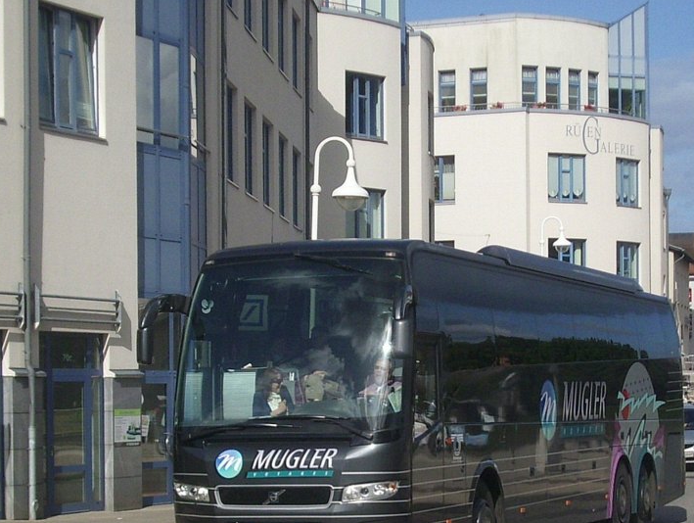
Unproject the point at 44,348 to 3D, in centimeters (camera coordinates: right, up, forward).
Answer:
(-461, -132, 2193)

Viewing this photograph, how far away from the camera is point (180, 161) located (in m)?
25.6

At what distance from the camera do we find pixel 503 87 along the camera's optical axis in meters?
68.3

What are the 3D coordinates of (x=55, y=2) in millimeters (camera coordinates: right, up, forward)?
(-4493, 3990, 22324)

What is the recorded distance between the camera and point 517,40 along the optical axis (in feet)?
223

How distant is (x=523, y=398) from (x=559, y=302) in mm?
2103

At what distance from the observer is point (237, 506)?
1332cm

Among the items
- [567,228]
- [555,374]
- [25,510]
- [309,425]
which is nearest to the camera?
[309,425]

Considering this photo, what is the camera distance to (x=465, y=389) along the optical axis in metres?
14.7

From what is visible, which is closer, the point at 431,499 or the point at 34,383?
the point at 431,499

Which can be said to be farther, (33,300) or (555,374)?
(33,300)

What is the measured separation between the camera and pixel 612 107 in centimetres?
6925

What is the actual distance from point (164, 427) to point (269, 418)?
12349 mm

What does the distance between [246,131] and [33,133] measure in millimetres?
11297

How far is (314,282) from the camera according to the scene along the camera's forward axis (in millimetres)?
13718

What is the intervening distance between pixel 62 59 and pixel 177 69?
334 cm

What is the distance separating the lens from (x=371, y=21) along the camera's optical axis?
46220 millimetres

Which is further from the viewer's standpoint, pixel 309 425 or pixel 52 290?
pixel 52 290

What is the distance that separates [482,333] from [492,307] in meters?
0.58

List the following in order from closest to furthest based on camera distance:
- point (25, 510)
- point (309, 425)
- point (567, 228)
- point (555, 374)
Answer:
point (309, 425) → point (555, 374) → point (25, 510) → point (567, 228)

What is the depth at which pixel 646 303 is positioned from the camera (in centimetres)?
2216

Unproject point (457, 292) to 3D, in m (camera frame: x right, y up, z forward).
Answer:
(1.16, -0.32, 14.88)

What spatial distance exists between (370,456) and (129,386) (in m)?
11.1
